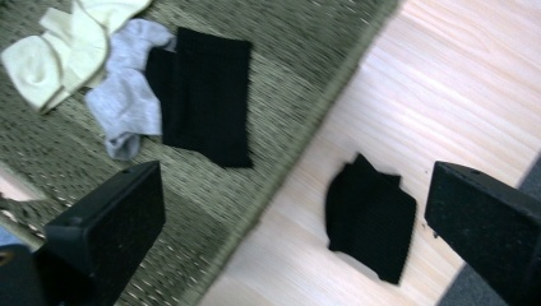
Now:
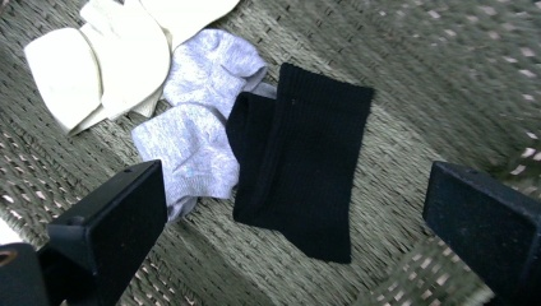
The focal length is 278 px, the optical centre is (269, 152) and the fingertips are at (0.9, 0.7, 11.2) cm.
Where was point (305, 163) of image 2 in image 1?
[207, 96]
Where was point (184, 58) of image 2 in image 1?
[117, 41]
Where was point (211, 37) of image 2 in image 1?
[135, 25]
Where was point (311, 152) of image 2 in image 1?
[210, 88]
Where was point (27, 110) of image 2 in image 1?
[6, 102]
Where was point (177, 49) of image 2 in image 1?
[113, 37]
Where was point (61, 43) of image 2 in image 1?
[29, 49]
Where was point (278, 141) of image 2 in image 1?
[181, 79]
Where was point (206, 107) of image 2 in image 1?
[133, 69]
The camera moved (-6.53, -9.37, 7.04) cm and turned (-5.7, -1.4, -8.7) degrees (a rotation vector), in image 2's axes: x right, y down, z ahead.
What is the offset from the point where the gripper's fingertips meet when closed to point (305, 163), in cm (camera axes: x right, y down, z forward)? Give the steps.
Same point in image 1: (207, 96)
Lens distortion: small
With the camera's turn undone = (207, 96) rotated by (5.7, 1.4, 8.7) degrees = (224, 58)
Disparity in y = 58 − 163 = -105 px
Pixels from centre = 58 − 152 = -94 px
Depth = (focal length × move down − pixels from centre × move ahead) ÷ disparity = (278 × (-9.37) − (-94) × 7.04) ÷ (-105) = (-2604.86 − (-661.76)) ÷ (-105) = -1943.1 ÷ (-105) = 18.5 cm
Right of the camera = (x − centre x) × depth ÷ focal length = (305 − 269) × 18.5 ÷ 278 = 2.4 cm
Down from the camera = (y − centre y) × depth ÷ focal length = (163 − 152) × 18.5 ÷ 278 = 0.7 cm
Offset = (right, down, depth) − fingertips = (2.4, 0.7, 18.5) − (0.9, 0.7, 11.2) = (1.5, 0.0, 7.3) cm
Would closing now pinch that exact spot? no
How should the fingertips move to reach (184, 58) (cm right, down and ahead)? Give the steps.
Same point in image 1: (117, 41)
Lens distortion: small
With the camera's turn undone = (117, 41) rotated by (5.7, 1.4, 8.7) degrees = (140, -13)
Disparity in y = -13 − 58 = -71 px
Pixels from centre = -13 − 152 = -165 px
Depth = (focal length × move down − pixels from centre × move ahead) ÷ disparity = (278 × (-9.37) − (-165) × 7.04) ÷ (-71) = (-2604.86 − (-1161.6)) ÷ (-71) = -1443.26 ÷ (-71) = 20.3 cm
Right of the camera ≈ -6.3 cm
Down from the camera ≈ -7.0 cm
Offset = (right, down, depth) − fingertips = (-6.3, -7.0, 20.3) − (0.9, 0.7, 11.2) = (-7.2, -7.7, 9.1) cm
Would closing now pinch that exact spot? no
